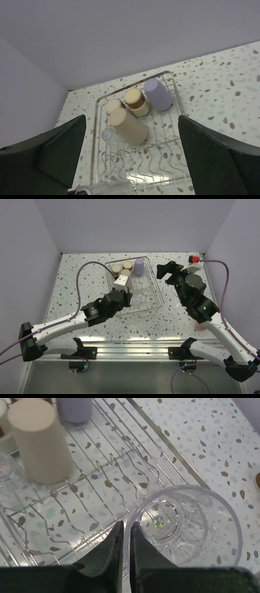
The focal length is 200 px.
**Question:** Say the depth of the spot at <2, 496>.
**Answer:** 14.8 inches

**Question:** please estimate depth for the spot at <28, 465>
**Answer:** 12.9 inches

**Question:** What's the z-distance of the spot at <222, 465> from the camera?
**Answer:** 20.0 inches

